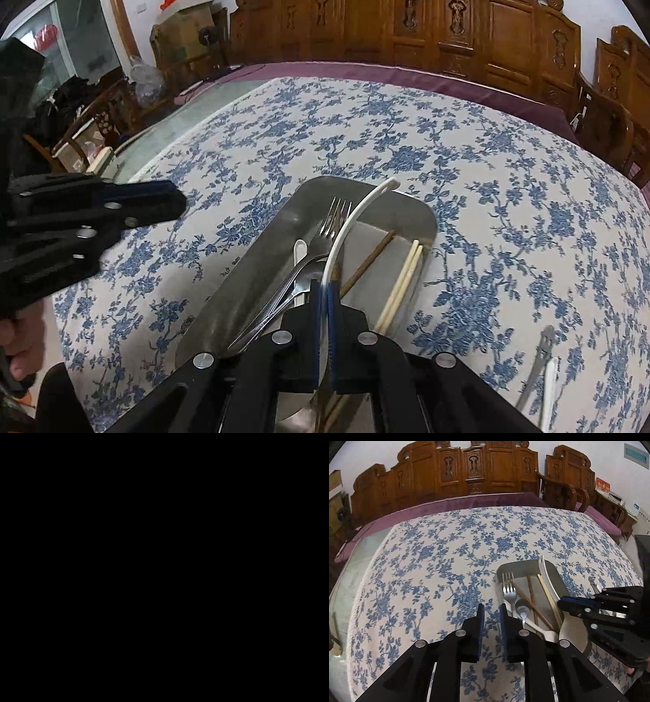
Operator: Depth of the white spoon @ column 544, row 632 from the viewer (cm)?
Robot: 20.2
Operator: Is the metal spoon @ column 522, row 610 more distant from the camera than 10 cm? Write 1 for yes and 0 for no.
Robot: 1
Operator: Are the camera and the point at column 572, row 576 separated by more than 20 cm? Write 1 for yes and 0 for no.
Robot: 1
